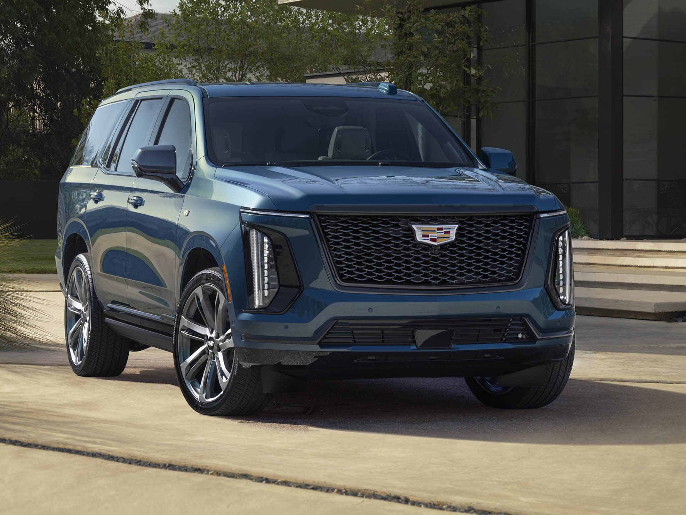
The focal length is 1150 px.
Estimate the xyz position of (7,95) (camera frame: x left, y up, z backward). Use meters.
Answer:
(14.00, 6.76, -47.98)

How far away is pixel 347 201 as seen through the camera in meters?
6.18

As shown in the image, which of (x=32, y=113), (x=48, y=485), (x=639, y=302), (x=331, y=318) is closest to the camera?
(x=48, y=485)

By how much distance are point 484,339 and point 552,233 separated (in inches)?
30.2

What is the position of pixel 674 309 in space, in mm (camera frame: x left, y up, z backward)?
(-3683, -575, -12838)

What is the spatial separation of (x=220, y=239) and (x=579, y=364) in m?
3.75

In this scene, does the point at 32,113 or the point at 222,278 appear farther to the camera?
the point at 32,113

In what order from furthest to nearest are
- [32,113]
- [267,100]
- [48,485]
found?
[32,113] > [267,100] > [48,485]

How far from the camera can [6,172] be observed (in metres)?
51.9

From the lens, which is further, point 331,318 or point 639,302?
point 639,302

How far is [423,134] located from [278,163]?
134cm

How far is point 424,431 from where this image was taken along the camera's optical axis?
6.35m

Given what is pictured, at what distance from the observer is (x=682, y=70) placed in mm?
25364

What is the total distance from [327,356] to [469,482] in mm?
1292

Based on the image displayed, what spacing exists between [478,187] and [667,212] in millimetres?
19720

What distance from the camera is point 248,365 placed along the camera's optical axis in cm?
626

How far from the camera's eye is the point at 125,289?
794cm

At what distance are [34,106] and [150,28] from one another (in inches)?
1133

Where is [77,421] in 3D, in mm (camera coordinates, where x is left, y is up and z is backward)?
(1525, -939, -6589)

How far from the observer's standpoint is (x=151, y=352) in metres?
10.4

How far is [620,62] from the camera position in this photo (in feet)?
75.2

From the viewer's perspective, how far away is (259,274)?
6.14m

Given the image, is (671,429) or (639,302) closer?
(671,429)
